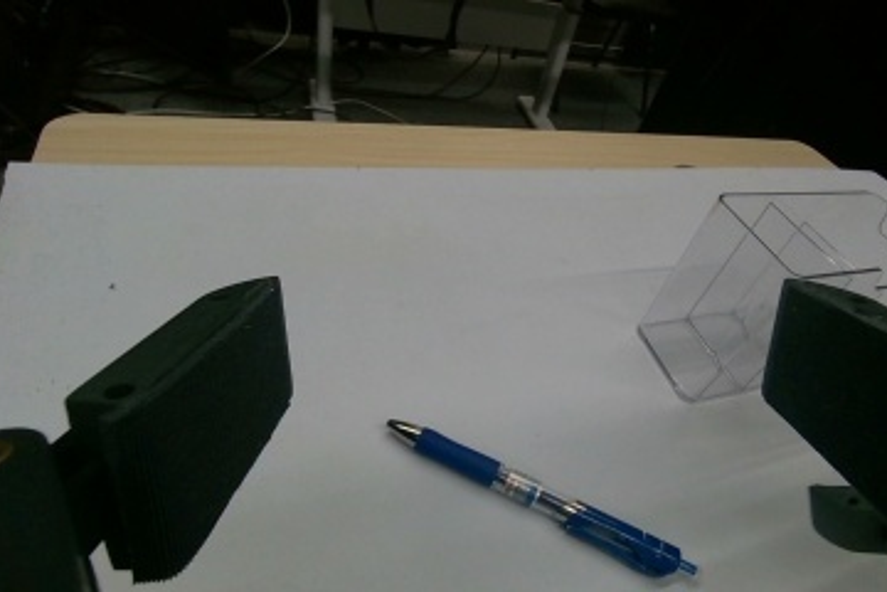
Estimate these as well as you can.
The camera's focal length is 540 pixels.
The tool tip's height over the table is 151 millimetres.
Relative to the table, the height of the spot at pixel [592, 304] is 0 millimetres.
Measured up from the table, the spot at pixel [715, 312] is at 54 millimetres.
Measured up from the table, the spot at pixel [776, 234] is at 90 millimetres.
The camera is 227 millimetres above the table.
